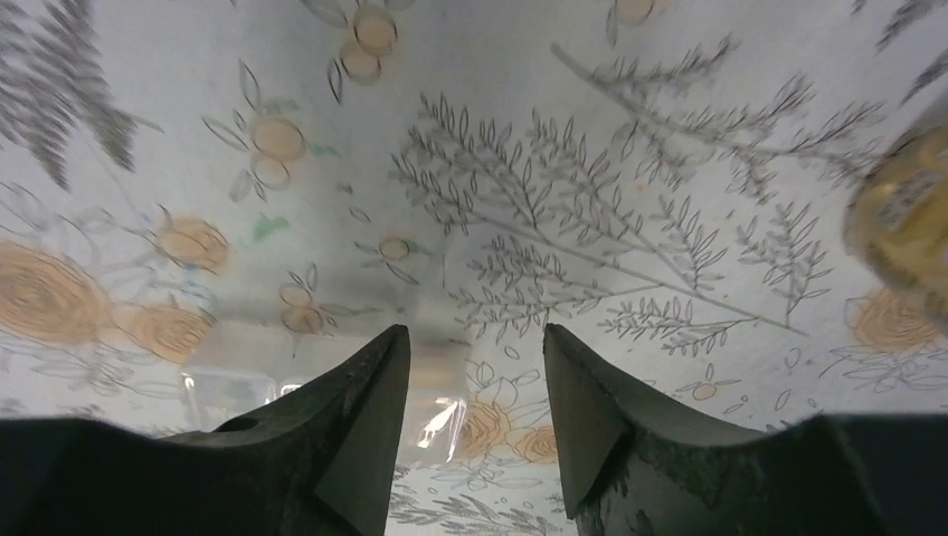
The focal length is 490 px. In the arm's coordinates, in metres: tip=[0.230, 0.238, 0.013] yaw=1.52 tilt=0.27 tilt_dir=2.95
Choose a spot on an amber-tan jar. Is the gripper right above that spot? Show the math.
Amber-tan jar: at (908, 218)
Going straight down, the gripper lands at: (475, 311)
Offset right in the picture ≈ 0.111 m
Offset up in the picture ≈ 0.041 m
Picture right, in the arm's axes = (cos(yaw), sin(yaw)) = (cos(1.52), sin(1.52)) = (0.051, 0.999)
Picture up, in the arm's axes = (-sin(yaw), cos(yaw)) = (-0.999, 0.051)
Move = offset right * picture right + offset up * picture up = 0.111 * (0.051, 0.999) + 0.041 * (-0.999, 0.051) = (-0.035, 0.113) m
Target = tip + move = (0.230, 0.238) + (-0.035, 0.113) = (0.195, 0.351) m
Length of the move = sqrt((-0.035)^2 + 0.113^2) = 0.118 m
Lined up (within 0.02 m)? 0.118 >= 0.02, so no
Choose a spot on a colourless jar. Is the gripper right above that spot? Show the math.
Colourless jar: at (442, 415)
Going straight down, the gripper lands at: (475, 311)
Offset right in the picture ≈ -0.013 m
Offset up in the picture ≈ -0.045 m
Picture right, in the arm's axes = (cos(yaw), sin(yaw)) = (cos(1.52), sin(1.52)) = (0.051, 0.999)
Picture up, in the arm's axes = (-sin(yaw), cos(yaw)) = (-0.999, 0.051)
Move = offset right * picture right + offset up * picture up = -0.013 * (0.051, 0.999) + (-0.045) * (-0.999, 0.051) = (0.044, -0.015) m
Target = tip + move = (0.230, 0.238) + (0.044, -0.015) = (0.274, 0.223) m
Length of the move = sqrt(0.044^2 + (-0.015)^2) = 0.046 m
Lined up (within 0.02 m)? 0.046 >= 0.02, so no
